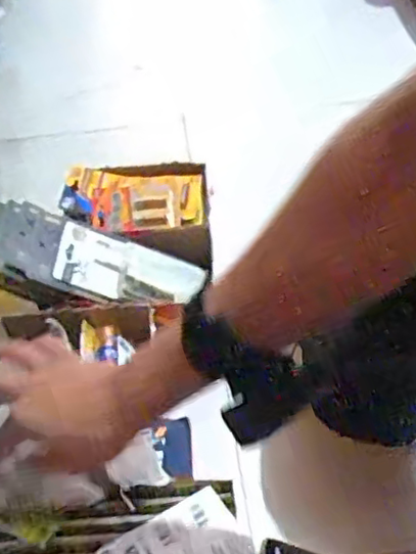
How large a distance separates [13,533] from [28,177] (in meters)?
0.750

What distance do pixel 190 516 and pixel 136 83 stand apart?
0.974m

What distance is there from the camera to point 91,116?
3.916ft

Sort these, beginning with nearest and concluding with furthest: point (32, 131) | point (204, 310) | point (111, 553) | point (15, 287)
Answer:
1. point (204, 310)
2. point (111, 553)
3. point (15, 287)
4. point (32, 131)

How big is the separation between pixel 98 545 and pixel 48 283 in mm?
306

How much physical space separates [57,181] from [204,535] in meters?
0.820

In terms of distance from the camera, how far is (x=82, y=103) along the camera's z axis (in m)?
1.184

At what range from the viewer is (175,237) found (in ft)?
2.840

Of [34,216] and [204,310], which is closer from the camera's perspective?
[204,310]

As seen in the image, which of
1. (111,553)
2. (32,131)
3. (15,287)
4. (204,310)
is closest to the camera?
(204,310)

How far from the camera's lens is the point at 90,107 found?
119.6cm

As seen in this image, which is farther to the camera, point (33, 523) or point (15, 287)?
point (15, 287)

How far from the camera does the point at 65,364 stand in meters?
0.494

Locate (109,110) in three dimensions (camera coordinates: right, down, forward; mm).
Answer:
(-179, -301, 1241)

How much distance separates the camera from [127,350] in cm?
74.2

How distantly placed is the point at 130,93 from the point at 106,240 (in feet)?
1.913

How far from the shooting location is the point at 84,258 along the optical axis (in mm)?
775

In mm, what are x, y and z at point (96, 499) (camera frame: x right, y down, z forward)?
(-102, 202, 582)

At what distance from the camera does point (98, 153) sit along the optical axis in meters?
1.221

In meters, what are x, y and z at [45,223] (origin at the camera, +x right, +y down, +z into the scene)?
(-0.195, -0.063, 0.802)

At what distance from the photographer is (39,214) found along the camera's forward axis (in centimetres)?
81.0

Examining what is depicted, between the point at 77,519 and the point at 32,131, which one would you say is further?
the point at 32,131

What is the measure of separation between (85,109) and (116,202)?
36.0cm
